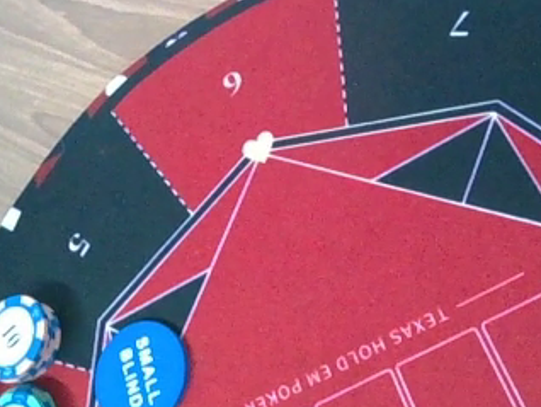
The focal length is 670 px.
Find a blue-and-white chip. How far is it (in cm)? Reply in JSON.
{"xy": [22, 332], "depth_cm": 31.7}
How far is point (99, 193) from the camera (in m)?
0.352
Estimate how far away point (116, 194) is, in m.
0.347
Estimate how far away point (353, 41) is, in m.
0.325
